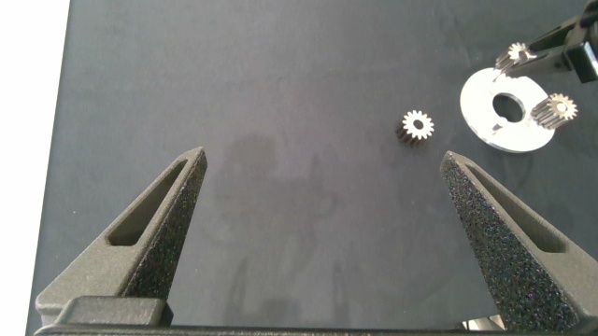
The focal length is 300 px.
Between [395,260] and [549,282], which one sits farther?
[395,260]

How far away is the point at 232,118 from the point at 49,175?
0.227 metres

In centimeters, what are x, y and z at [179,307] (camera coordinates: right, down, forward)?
(-12.7, 15.0, 32.2)

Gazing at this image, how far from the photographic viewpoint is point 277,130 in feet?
1.321

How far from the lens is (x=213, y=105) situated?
16.09 inches

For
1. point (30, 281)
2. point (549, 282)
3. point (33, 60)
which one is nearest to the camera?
point (549, 282)

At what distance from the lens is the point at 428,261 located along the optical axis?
14.07 inches

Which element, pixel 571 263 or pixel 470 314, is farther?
pixel 470 314

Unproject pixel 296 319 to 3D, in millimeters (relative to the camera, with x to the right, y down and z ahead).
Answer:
(-2, 164, 326)

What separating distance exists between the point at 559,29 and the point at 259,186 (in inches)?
15.64

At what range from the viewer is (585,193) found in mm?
403

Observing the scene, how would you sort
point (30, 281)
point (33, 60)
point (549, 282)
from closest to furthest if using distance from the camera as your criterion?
point (549, 282), point (30, 281), point (33, 60)

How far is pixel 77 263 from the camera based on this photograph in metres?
0.070

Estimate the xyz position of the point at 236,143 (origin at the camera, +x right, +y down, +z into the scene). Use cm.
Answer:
(-8.0, -3.2, 39.2)

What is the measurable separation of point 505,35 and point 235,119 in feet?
1.501

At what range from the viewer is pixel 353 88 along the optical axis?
435 millimetres

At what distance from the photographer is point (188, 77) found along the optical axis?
421 millimetres

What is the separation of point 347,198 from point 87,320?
0.335 meters

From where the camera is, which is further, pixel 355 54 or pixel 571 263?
pixel 355 54

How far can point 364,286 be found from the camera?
343mm

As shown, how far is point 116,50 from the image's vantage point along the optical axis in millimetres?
427

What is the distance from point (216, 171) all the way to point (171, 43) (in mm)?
212
